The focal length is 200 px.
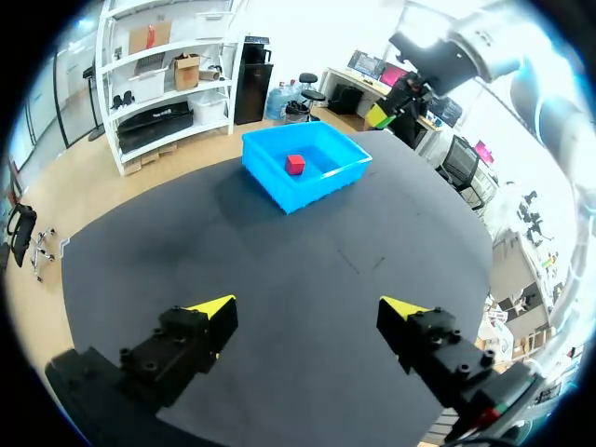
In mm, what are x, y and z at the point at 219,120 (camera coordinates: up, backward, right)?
(978, -1465, -799)

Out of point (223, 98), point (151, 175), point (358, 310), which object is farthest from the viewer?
point (223, 98)

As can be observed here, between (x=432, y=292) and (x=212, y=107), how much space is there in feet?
6.074

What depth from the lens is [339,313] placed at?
0.835ft

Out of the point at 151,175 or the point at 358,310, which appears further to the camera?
the point at 151,175

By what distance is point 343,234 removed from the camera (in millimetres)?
340

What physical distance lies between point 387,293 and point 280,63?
93.11 inches

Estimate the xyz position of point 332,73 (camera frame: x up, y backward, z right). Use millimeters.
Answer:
(2136, -2069, 358)

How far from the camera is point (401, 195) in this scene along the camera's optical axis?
47.3cm

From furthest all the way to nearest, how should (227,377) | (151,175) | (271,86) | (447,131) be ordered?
1. (447,131)
2. (271,86)
3. (151,175)
4. (227,377)

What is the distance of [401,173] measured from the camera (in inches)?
21.51

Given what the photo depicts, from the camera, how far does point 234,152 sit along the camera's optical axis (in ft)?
4.903

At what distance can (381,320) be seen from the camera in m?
0.099

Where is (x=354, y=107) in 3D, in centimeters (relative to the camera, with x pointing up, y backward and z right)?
(187.8, -258.5, 73.9)

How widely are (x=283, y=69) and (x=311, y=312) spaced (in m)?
2.403

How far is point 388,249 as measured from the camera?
0.349 m

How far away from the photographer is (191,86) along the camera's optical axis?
955 mm

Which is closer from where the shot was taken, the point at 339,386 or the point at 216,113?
the point at 339,386

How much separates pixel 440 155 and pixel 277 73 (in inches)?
95.96

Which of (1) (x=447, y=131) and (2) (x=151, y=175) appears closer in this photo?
(2) (x=151, y=175)

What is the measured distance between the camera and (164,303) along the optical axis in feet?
0.638

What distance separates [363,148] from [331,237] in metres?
0.382

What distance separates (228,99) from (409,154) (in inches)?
61.67
